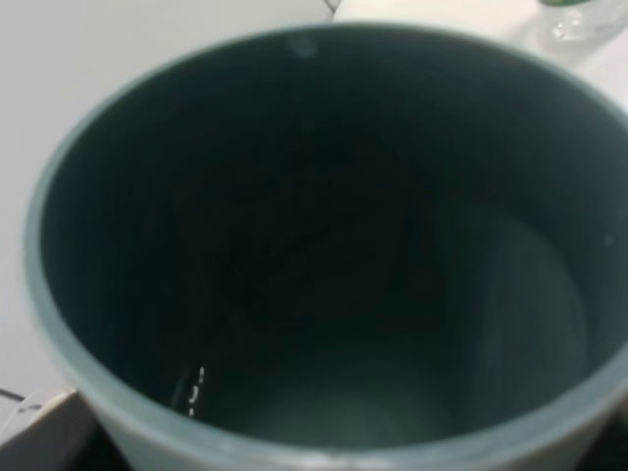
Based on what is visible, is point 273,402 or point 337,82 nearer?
point 337,82

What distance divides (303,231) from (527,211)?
0.164ft

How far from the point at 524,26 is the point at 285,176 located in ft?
0.91

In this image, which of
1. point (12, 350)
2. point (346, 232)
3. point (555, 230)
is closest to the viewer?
point (555, 230)

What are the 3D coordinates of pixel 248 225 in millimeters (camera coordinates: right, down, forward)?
(-16, -3, 131)

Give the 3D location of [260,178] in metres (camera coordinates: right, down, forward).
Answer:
(-0.012, -0.013, 0.123)

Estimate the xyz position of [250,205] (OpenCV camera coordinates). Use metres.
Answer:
(-0.015, -0.007, 0.127)

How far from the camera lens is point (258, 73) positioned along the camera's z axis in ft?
0.35

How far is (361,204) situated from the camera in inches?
5.20

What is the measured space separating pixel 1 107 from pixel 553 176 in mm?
454

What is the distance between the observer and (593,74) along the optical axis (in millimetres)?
296

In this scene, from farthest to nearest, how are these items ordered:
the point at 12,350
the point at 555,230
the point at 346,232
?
the point at 12,350
the point at 346,232
the point at 555,230

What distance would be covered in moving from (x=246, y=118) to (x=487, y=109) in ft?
0.14

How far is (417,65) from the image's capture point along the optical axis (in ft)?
0.35

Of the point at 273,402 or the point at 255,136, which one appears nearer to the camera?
the point at 255,136

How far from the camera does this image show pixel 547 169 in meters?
0.10

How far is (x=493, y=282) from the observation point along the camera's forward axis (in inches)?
4.81

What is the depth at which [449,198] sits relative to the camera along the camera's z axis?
0.402 feet

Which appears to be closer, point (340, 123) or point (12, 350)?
point (340, 123)

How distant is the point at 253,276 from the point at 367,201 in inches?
1.31

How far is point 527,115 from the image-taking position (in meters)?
0.10

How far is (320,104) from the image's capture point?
0.11m

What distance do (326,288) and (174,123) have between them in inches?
2.44
